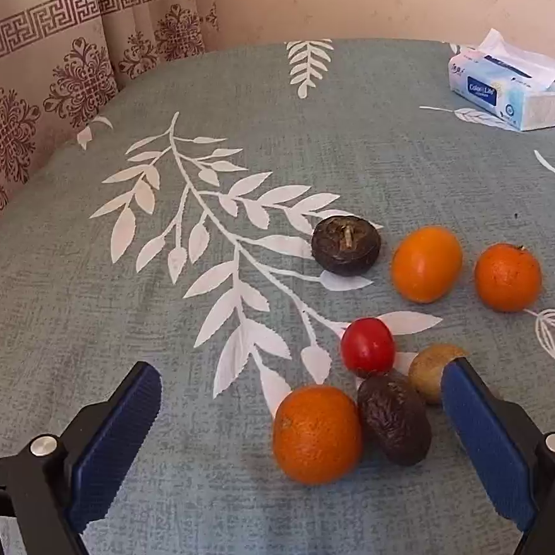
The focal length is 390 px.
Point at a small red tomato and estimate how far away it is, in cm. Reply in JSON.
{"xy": [366, 346], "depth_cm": 16.3}
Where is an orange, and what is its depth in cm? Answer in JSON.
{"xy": [316, 426], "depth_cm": 12.5}
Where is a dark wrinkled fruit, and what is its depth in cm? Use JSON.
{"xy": [390, 406], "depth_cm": 13.0}
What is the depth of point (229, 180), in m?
0.295
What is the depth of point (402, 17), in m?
0.967
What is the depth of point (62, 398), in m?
0.161
